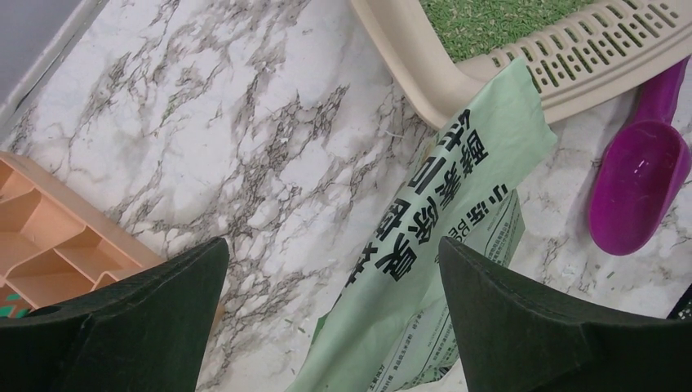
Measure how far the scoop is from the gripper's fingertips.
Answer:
32.7 centimeters
